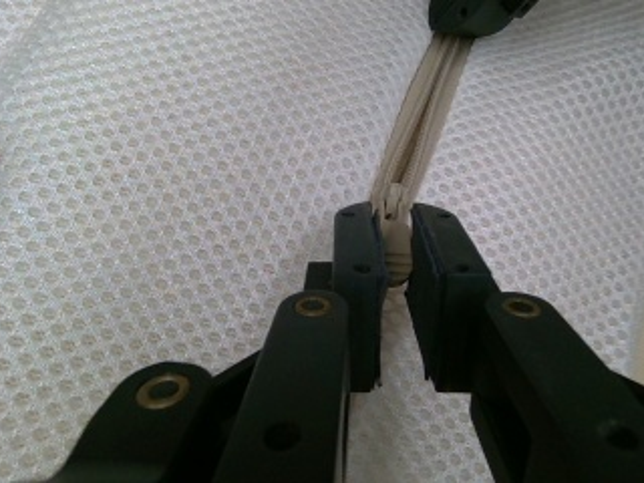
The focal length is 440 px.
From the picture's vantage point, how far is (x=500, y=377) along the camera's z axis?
0.062 m

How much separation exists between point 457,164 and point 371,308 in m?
0.062

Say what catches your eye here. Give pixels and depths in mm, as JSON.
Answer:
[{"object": "beige zipper", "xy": [423, 113], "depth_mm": 125}]

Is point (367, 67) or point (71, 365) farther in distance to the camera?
point (367, 67)

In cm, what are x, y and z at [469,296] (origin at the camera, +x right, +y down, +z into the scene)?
(2.6, 1.0, 7.4)

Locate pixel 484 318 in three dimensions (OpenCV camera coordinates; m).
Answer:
(0.026, 0.013, 0.069)

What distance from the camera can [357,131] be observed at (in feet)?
0.413

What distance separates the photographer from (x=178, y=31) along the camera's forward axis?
13.6cm

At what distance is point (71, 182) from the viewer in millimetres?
124

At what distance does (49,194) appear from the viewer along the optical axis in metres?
0.123

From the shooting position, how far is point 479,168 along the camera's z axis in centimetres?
11.9

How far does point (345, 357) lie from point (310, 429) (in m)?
0.014

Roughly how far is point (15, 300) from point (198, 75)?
0.077m

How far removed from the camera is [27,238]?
0.393ft

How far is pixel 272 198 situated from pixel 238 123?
0.025 m

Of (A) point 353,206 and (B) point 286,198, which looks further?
(B) point 286,198

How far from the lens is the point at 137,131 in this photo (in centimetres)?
12.8
